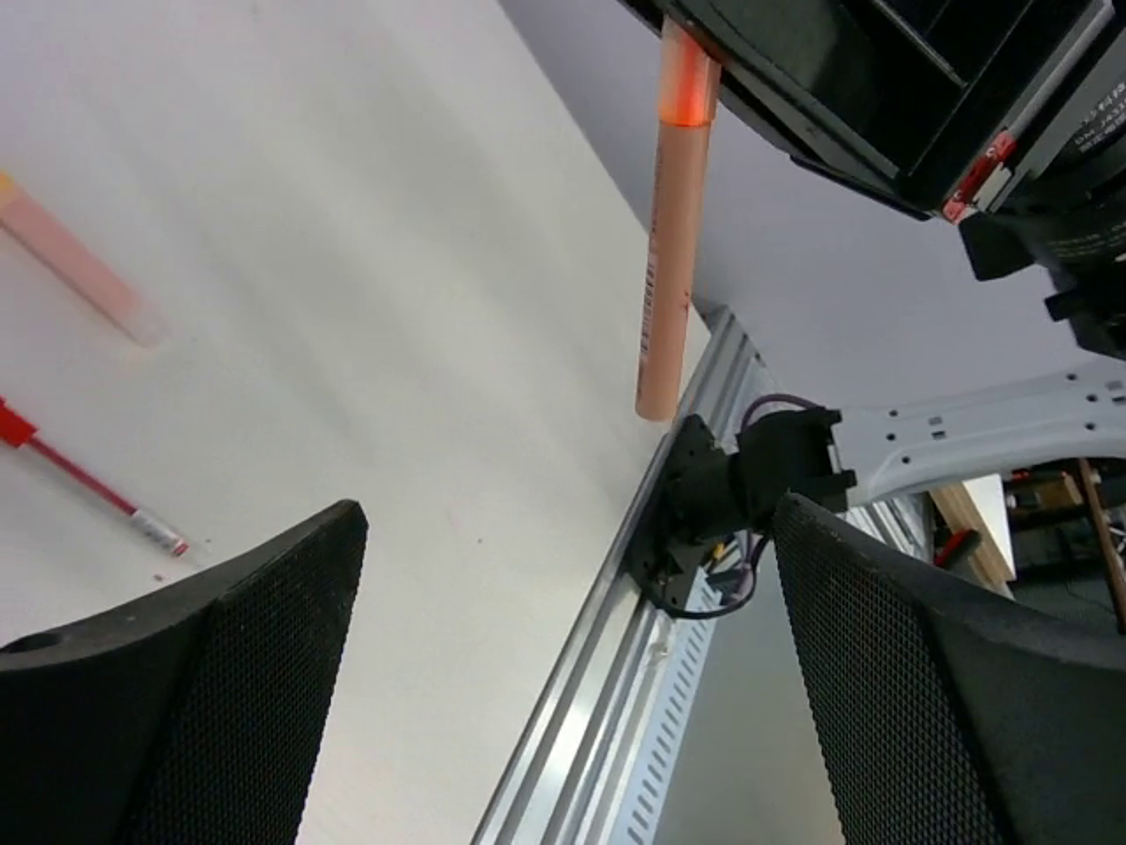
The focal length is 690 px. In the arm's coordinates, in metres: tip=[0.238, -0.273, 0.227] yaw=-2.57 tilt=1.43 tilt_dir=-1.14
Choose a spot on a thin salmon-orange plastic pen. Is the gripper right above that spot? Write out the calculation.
Thin salmon-orange plastic pen: pixel (690, 71)
Going straight down, the gripper lands at: (196, 647)
Offset right in the picture ≈ -0.020 m (as if seen from straight overhead; perspective puts the point's pixel right of the landing spot)
Offset up in the picture ≈ 0.073 m
Picture right, in the arm's axes = (cos(yaw), sin(yaw)) = (cos(-2.57), sin(-2.57)) = (-0.841, -0.541)
Picture up, in the arm's axes = (-sin(yaw), cos(yaw)) = (0.541, -0.841)
Move = offset right × picture right + offset up × picture up = -0.020 × (-0.841, -0.541) + 0.073 × (0.541, -0.841) = (0.056, -0.051) m
Goal = tip + move = (0.238, -0.273) + (0.056, -0.051) = (0.294, -0.324) m
Length of the move = √(0.056² + (-0.051)²) = 0.076 m
Lined up (within 0.02 m)? 0.076 ≥ 0.02, so no
